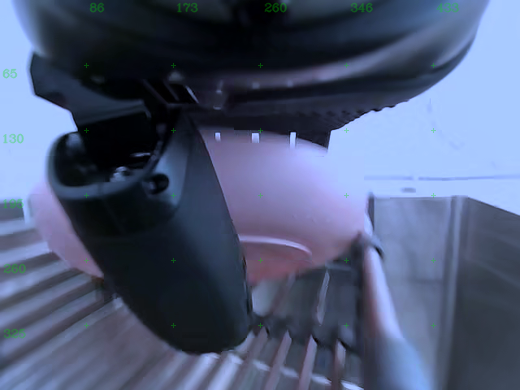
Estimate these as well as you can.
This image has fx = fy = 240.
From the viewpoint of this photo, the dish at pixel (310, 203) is 3.7in away.
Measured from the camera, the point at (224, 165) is 3.7in away.
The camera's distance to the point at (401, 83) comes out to 2.1in.
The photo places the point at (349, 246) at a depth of 4.3in.
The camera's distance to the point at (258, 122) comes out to 2.7in.
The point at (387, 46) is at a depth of 1.7in.
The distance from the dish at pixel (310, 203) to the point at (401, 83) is 2.0in.
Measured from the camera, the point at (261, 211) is 3.6in away.
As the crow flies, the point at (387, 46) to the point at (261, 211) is 2.5in.
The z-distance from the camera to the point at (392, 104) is 2.4in.
